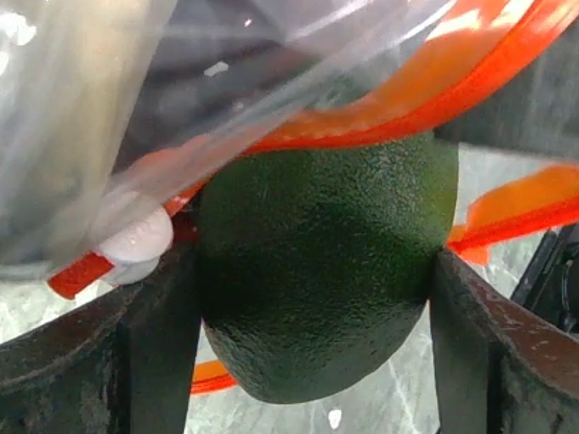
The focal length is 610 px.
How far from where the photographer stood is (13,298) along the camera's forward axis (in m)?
0.260

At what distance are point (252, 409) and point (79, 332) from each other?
0.236 meters

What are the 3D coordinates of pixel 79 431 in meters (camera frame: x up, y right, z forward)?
(-0.026, -0.025, 0.078)

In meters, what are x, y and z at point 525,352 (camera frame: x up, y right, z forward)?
(-0.018, 0.032, 0.081)

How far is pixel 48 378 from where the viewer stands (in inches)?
2.93

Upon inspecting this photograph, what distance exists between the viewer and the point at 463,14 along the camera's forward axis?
68mm

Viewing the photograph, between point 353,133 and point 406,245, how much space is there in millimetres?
52

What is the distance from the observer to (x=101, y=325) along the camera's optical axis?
96 millimetres

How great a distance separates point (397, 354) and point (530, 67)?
12.35 inches

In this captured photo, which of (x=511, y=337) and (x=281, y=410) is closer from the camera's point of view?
(x=511, y=337)

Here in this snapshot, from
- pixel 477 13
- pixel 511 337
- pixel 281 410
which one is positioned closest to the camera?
pixel 477 13

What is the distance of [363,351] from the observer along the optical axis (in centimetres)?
13.8

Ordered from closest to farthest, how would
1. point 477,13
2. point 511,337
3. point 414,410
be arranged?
1. point 477,13
2. point 511,337
3. point 414,410

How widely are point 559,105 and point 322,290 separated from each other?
6.7cm

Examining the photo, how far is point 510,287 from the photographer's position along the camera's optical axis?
1.392 feet

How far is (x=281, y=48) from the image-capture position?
0.262 ft

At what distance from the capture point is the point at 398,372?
1.205 ft

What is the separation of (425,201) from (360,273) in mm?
21

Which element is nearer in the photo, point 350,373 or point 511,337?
point 511,337

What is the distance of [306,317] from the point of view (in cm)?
13.0

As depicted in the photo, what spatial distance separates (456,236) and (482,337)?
0.063 meters

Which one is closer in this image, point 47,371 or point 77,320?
point 47,371

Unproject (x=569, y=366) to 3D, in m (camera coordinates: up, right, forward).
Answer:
(-0.019, 0.035, 0.075)
